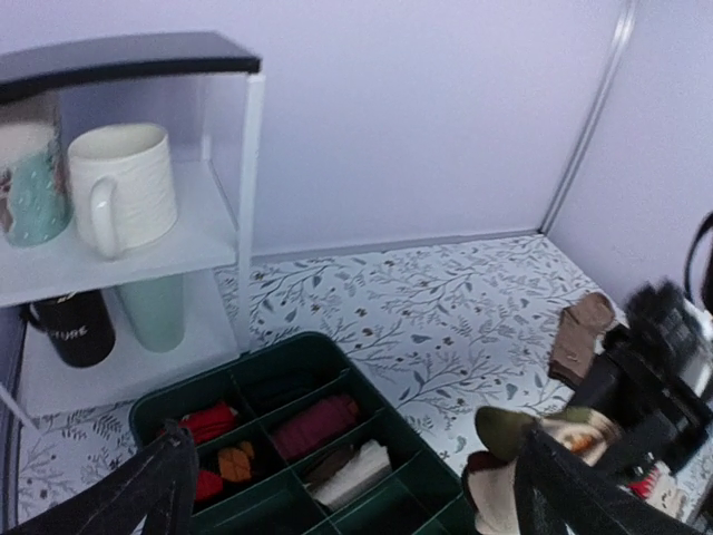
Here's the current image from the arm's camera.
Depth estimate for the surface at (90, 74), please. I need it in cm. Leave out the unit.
17.3
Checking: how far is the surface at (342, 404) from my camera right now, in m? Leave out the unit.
0.387
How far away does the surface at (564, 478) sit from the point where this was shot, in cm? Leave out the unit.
6.5
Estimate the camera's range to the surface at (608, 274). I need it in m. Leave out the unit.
0.812
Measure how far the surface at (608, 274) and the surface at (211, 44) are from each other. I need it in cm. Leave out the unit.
96.4
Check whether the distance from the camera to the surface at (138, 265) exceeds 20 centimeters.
yes
